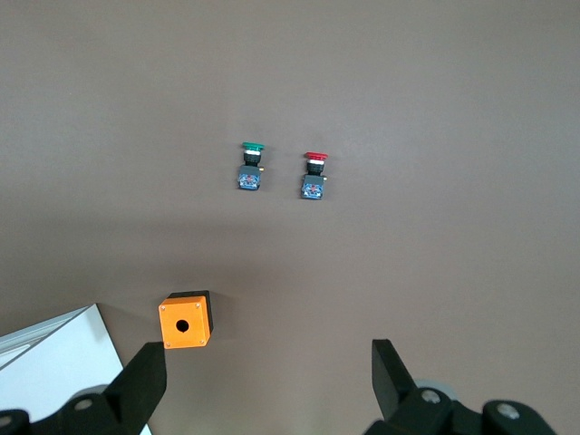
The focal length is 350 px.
between the spot at [110, 357] and the spot at [80, 385] which is further from camera the spot at [110, 357]
What's the z-distance of the spot at [328, 224] from the camera? A rough figure will do. Don't use digits. sixty-three centimetres
please estimate depth for the spot at [413, 236]
A rough figure will do. Don't use digits. sixty-three centimetres
Let me check the distance from the spot at [80, 385] to the spot at [413, 236]. A rough figure will do. Don't use digits. sixty centimetres
Estimate the distance between the camera and the spot at [404, 72]. A rough figure will do. Don't use digits. fifty-nine centimetres
distance camera the spot at [210, 20]
A rough figure will do. Don't use digits. fifty-eight centimetres
What is the distance between the spot at [404, 72] and the spot at [72, 45], measured point to point? A rough figure will do. Don't use digits. fifty-seven centimetres
i need the depth for the spot at [72, 45]
A rough figure will do. Don't use digits. fifty-nine centimetres
